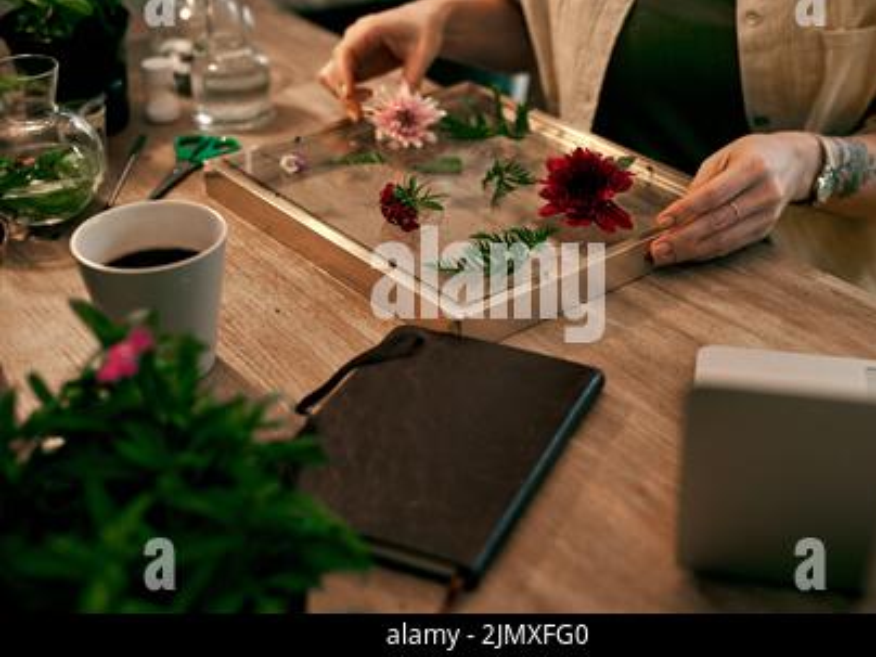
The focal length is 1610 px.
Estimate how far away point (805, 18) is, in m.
1.307
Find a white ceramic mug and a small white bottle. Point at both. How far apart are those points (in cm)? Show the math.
White ceramic mug: at (165, 282), depth ~ 96.4 cm
Small white bottle: at (161, 89), depth ~ 137.2 cm
Offset across the image ~ 19.1 cm
Depth offset = 137.2 - 96.4 = 40.8 cm
Distance = sqrt(offset across the image**2 + depth offset**2) = sqrt(19.1**2 + 40.8**2) = 45.0 cm
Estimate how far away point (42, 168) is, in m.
1.148
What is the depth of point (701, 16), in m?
1.397
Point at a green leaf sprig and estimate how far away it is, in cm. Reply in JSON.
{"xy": [497, 250], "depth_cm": 108.8}
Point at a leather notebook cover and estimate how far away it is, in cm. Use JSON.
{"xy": [443, 445], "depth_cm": 94.3}
